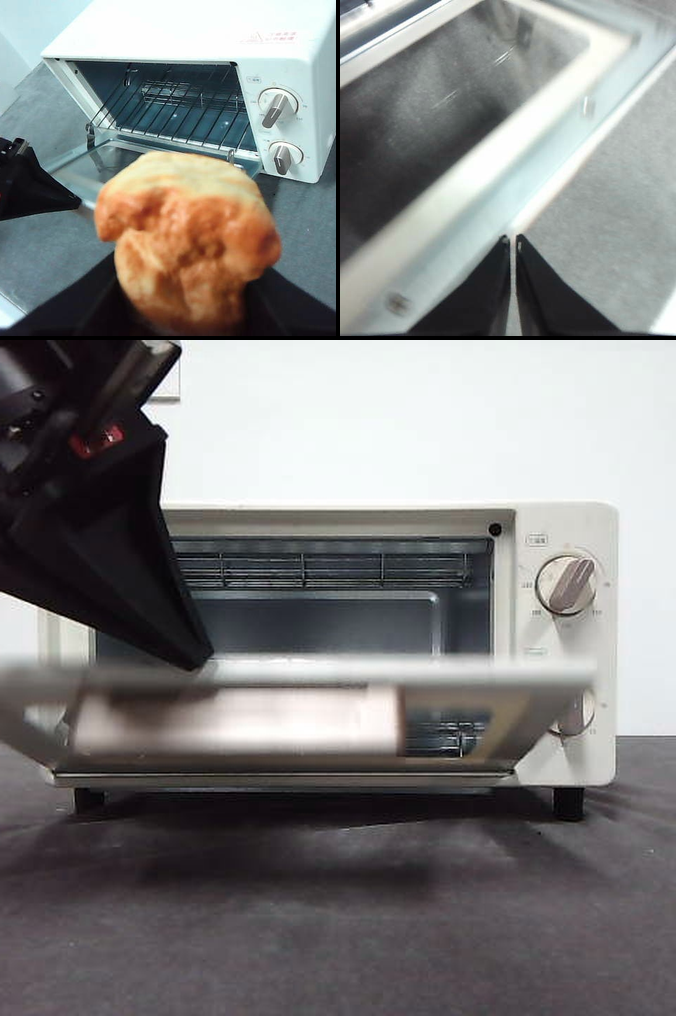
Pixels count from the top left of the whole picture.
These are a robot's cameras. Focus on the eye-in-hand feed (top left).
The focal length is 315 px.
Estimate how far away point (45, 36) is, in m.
1.231
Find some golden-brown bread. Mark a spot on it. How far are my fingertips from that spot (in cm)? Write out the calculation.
Where the fingertips would meet: pixel (182, 242), depth ≈ 12.3 cm
Golden-brown bread: pixel (188, 237), depth ≈ 7.5 cm
Forward = object depth − fingertip depth = 7.5 − 12.3 = -4.8 cm
Right of the fingertips ≈ 0.1 cm
Down from the fingertips ≈ -1.3 cm
Total distance = √(forward² + right² + down²) = √((-4.8)² + 0.1² + (-1.3)²) = 5.0 cm
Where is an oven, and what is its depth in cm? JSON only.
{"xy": [300, 69], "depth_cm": 25.3}
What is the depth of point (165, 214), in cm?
7.7
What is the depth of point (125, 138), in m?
0.538
